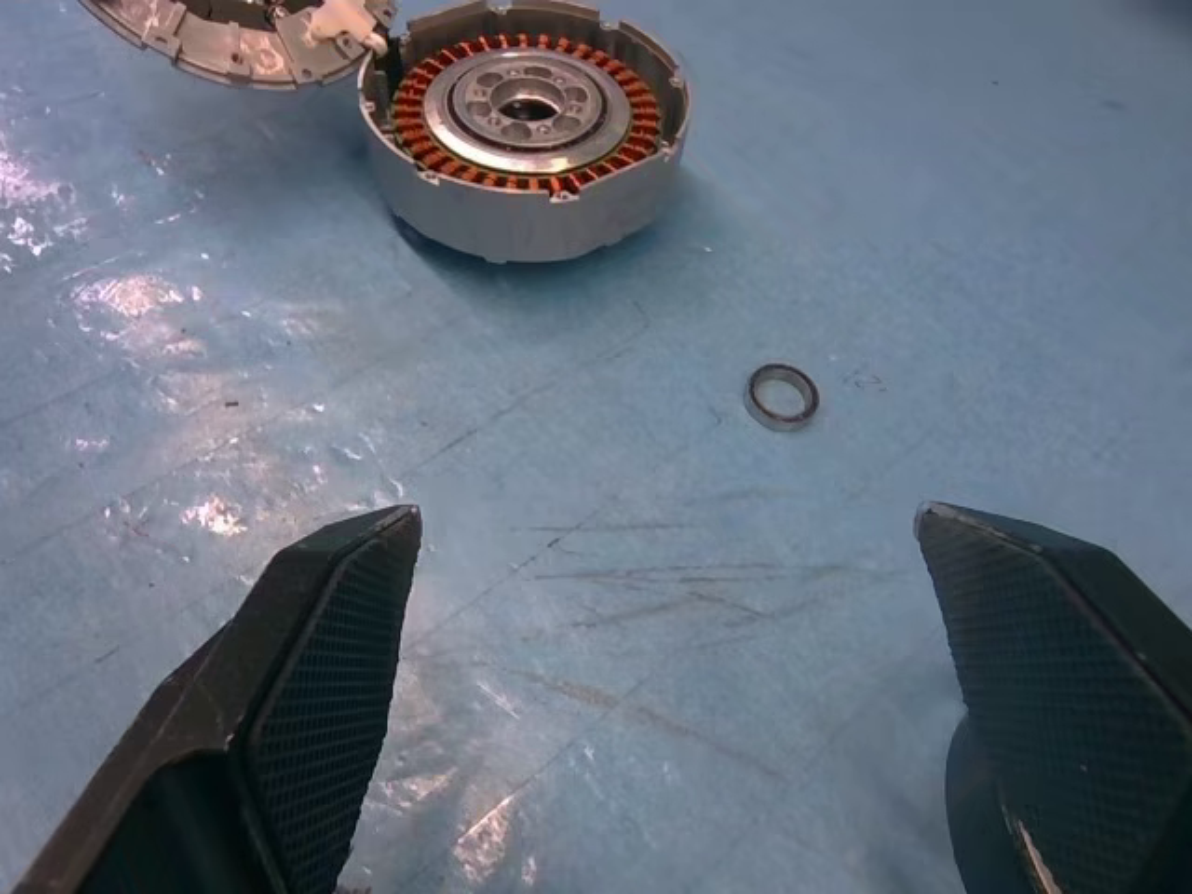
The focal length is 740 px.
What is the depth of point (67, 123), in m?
0.221
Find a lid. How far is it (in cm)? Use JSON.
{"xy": [274, 45], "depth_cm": 19.6}
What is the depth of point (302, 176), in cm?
22.1
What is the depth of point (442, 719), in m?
0.145
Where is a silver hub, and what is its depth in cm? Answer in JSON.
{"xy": [511, 110], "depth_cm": 21.8}
